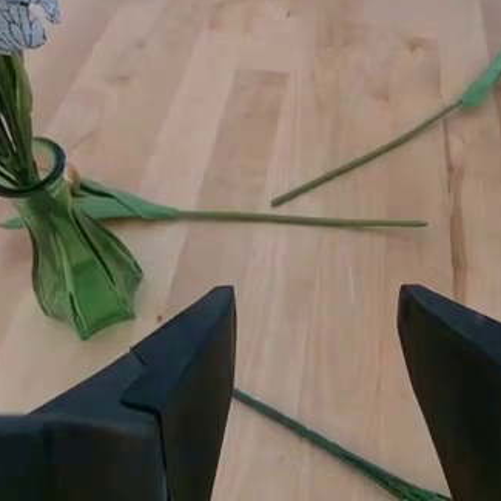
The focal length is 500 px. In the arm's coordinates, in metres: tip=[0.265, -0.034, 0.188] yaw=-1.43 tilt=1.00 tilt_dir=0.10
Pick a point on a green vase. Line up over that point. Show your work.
Green vase: pixel (85, 267)
Where the gripper would land: (268, 488)
Gap right in the picture ≈ -0.106 m
Gap up in the picture ≈ 0.102 m
Picture right, in the arm's axes = (cos(yaw), sin(yaw)) = (cos(-1.43), sin(-1.43)) = (0.140, -0.990)
Picture up, in the arm's axes = (-sin(yaw), cos(yaw)) = (0.990, 0.140)
Move = gap right * picture right + gap up * picture up = -0.106 * (0.140, -0.990) + 0.102 * (0.990, 0.140) = (0.086, 0.119) m
New position = tip + move = (0.265, -0.034) + (0.086, 0.119) = (0.351, 0.085) m
Distance to move = sqrt(0.086^2 + 0.119^2) = 0.147 m
Lined up before moving (within 0.02 m)? 0.147 >= 0.02, so no
